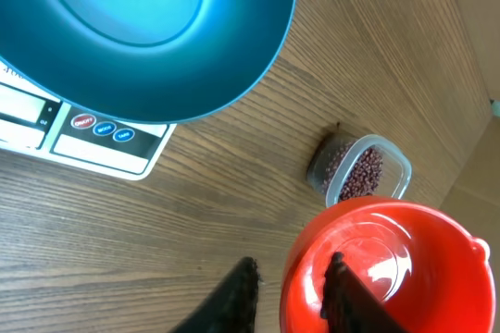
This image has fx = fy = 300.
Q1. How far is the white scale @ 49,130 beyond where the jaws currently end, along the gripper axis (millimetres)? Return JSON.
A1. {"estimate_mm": 130}

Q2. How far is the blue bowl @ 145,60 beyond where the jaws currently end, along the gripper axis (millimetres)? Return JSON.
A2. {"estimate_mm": 150}

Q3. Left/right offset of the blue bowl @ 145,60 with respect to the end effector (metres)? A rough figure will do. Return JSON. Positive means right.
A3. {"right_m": -0.10}

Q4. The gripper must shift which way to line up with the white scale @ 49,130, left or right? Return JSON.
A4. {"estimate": "left"}

